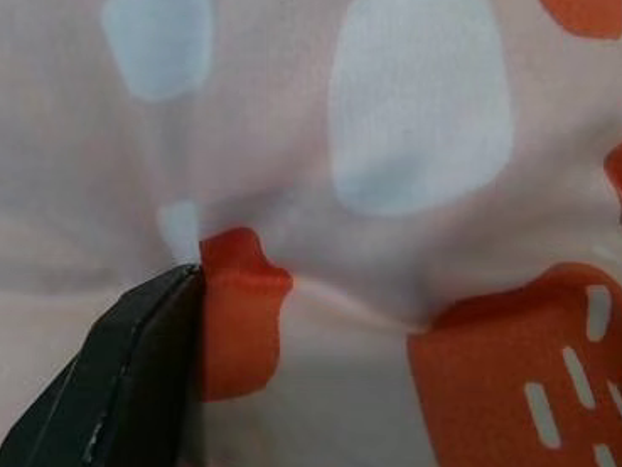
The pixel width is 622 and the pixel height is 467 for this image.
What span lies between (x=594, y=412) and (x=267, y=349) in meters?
0.042

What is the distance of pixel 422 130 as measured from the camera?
0.268 feet

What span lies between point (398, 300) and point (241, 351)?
23mm

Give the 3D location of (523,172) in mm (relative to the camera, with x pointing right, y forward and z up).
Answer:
(26, 82, 7)

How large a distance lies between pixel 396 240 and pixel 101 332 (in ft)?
0.125

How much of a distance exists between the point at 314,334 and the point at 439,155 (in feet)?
0.095

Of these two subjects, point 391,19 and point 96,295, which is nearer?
point 391,19

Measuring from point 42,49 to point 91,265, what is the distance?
3.2cm

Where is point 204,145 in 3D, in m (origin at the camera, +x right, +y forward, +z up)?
(-0.014, 0.094, 0.012)

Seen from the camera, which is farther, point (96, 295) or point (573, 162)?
point (96, 295)

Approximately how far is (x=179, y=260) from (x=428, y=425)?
43 mm

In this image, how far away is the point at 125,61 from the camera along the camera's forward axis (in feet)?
0.300

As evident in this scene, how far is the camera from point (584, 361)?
0.082 m

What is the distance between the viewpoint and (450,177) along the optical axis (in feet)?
0.268

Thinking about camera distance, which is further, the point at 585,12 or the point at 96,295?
the point at 96,295

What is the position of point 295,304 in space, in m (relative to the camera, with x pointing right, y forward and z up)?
(-0.002, 0.094, -0.010)

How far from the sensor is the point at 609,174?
0.088 metres

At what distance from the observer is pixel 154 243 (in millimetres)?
103

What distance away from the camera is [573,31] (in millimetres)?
81

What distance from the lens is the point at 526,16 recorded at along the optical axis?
3.16 inches

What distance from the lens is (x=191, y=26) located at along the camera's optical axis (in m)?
0.088
